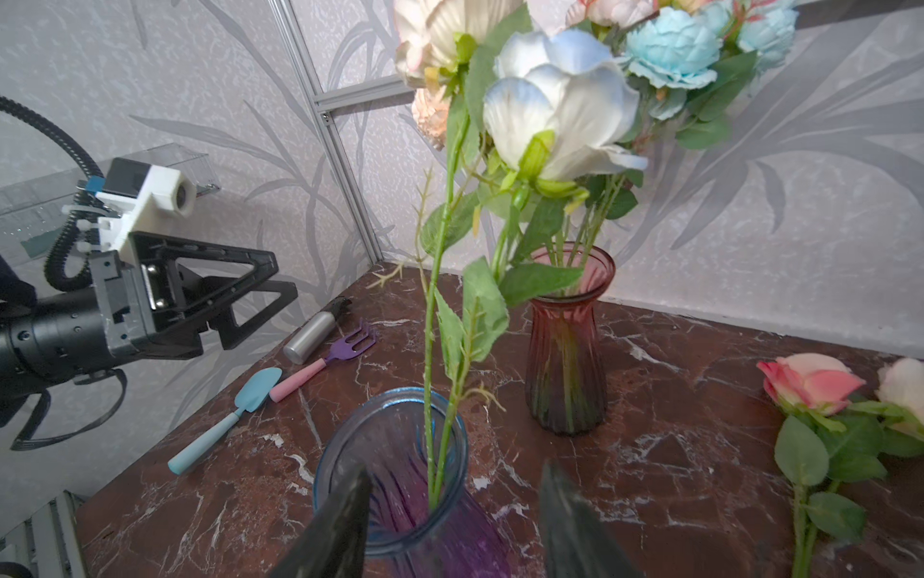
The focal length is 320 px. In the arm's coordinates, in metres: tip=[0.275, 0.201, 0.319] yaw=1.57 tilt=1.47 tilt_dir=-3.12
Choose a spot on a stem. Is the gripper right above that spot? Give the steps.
Stem: pixel (457, 145)
Where the gripper would land: below the picture
Error right in the picture ~ 0.015 m
Error up in the picture ~ 0.160 m
Picture right, in the arm's axes = (cos(yaw), sin(yaw)) = (cos(1.57), sin(1.57)) = (0.001, 1.000)
Picture up, in the arm's axes = (-sin(yaw), cos(yaw)) = (-1.000, 0.001)
Move = error right * picture right + error up * picture up = 0.015 * (0.001, 1.000) + 0.160 * (-1.000, 0.001) = (-0.160, 0.015) m
New position = tip + move = (0.275, 0.201) + (-0.160, 0.015) = (0.115, 0.216) m
Distance to move = sqrt((-0.160)**2 + 0.015**2) = 0.161 m
Lined up (within 0.02 m)? 0.161 >= 0.02, so no
